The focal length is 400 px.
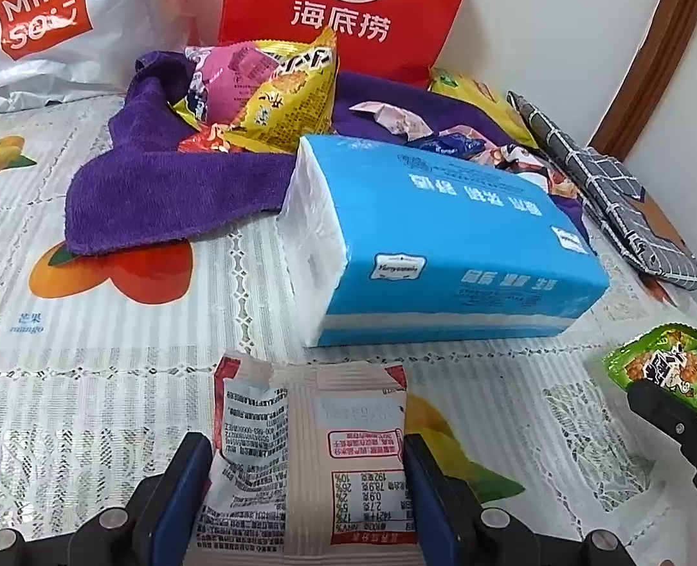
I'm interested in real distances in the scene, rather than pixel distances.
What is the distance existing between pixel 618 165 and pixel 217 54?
0.648 m

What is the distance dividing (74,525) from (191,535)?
0.046m

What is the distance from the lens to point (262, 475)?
9.5 cm

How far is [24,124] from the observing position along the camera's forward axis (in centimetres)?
23.6

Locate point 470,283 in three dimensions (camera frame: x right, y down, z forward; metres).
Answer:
(0.048, -0.001, 0.149)

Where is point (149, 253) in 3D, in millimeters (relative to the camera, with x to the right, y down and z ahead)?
(-94, -16, 171)

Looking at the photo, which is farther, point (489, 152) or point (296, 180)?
point (489, 152)

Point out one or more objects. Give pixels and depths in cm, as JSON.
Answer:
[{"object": "white-and-red snack packet", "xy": [310, 473], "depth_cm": 9.5}]

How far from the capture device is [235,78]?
225 mm

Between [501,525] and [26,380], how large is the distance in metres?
0.163

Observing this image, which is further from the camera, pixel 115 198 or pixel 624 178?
pixel 624 178

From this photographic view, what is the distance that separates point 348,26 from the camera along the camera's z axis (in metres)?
0.333

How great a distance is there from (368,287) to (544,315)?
10.7 cm

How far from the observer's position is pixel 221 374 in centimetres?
11.2

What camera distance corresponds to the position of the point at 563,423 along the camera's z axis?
6.77 inches

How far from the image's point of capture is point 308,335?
0.158m

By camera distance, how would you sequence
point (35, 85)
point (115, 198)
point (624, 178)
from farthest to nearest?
point (624, 178) → point (35, 85) → point (115, 198)

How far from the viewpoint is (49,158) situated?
207 millimetres
